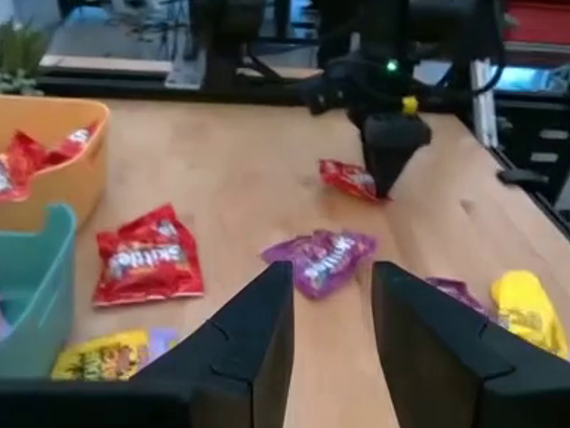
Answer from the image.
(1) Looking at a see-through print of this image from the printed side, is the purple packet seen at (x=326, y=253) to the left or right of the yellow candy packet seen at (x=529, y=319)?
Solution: left
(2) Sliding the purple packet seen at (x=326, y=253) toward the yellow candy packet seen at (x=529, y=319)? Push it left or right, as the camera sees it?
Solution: right
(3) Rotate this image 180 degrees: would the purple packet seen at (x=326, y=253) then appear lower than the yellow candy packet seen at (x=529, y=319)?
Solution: yes
